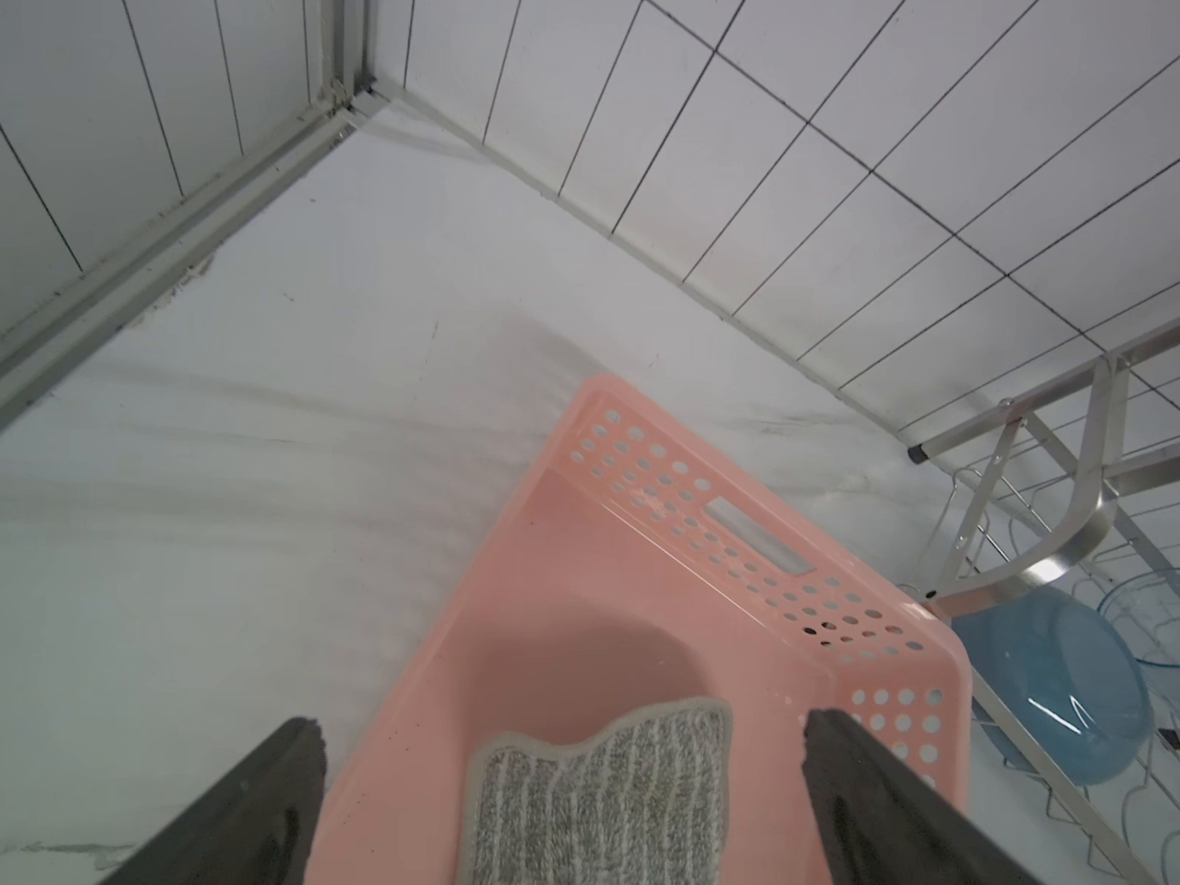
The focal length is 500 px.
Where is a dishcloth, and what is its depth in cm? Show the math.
Location: (599, 815)
Edges: (465, 795), (727, 795)
Size in pixels = 727 − 465 = 262 px
Physical size ≈ 13.2 cm
Depth = focal length × physical size / size in pixels = 500 × 13.2 / 262 = 25.2 cm
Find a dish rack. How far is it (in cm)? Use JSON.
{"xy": [1131, 806], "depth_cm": 39.3}
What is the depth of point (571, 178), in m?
0.421
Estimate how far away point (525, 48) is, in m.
0.370
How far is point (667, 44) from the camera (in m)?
0.337
